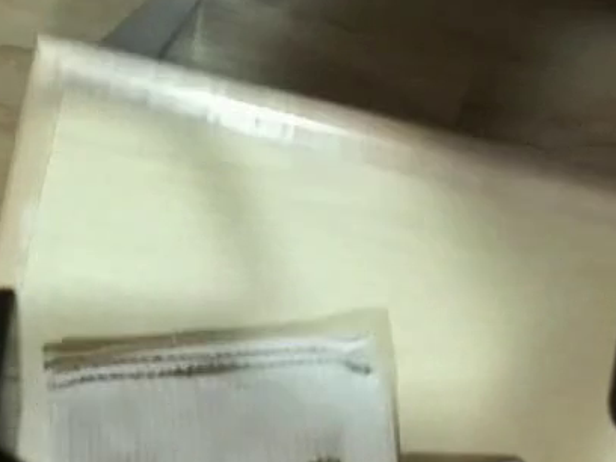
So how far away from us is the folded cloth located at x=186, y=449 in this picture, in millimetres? The depth of the folded cloth located at x=186, y=449 is 688 mm.
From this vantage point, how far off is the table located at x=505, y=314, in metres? The estimated depth of the table located at x=505, y=314 from the camera is 0.687 m.
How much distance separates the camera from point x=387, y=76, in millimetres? Measured from the camera, point x=387, y=76 is 1485 mm away.
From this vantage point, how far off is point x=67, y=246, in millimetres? Along the camera's viewing axis, point x=67, y=246 is 665 mm out.
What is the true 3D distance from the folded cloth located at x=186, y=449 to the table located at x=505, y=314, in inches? The folded cloth located at x=186, y=449 and the table located at x=505, y=314 are 8.2 in apart.
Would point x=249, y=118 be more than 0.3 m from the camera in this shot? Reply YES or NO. YES.
